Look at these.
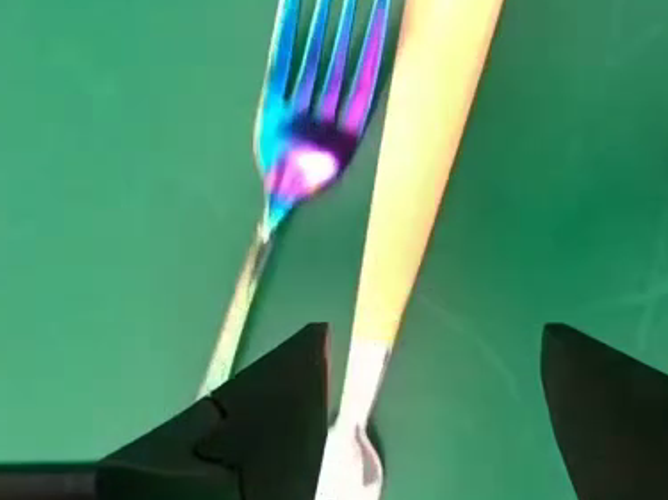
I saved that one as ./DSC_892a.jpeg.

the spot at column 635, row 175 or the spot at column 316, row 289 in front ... the spot at column 635, row 175
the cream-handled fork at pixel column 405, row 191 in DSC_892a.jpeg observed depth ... 128 millimeters
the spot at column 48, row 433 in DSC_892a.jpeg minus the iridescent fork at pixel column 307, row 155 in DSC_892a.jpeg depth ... 35 millimeters
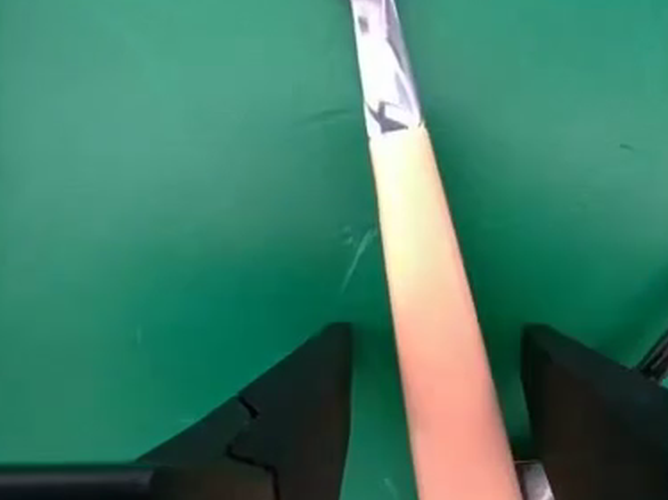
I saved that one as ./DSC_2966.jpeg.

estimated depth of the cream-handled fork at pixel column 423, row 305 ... 95 millimeters
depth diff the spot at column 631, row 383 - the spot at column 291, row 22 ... -32 millimeters
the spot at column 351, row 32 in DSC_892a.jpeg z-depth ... 126 millimeters
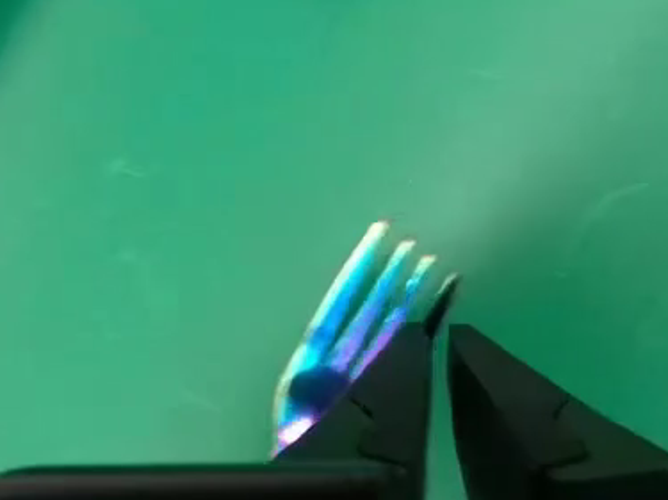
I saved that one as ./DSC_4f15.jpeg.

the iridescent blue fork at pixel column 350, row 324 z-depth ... 125 millimeters
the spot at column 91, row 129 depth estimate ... 146 millimeters
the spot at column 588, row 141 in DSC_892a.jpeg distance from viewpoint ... 121 millimeters
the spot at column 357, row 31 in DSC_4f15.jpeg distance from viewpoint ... 129 millimeters
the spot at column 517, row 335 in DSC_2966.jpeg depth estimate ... 108 millimeters
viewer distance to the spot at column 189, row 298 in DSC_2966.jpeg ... 114 millimeters
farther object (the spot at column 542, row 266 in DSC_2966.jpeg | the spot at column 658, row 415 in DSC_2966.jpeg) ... the spot at column 542, row 266 in DSC_2966.jpeg
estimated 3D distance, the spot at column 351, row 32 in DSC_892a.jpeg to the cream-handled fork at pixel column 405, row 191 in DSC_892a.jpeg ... 36 millimeters
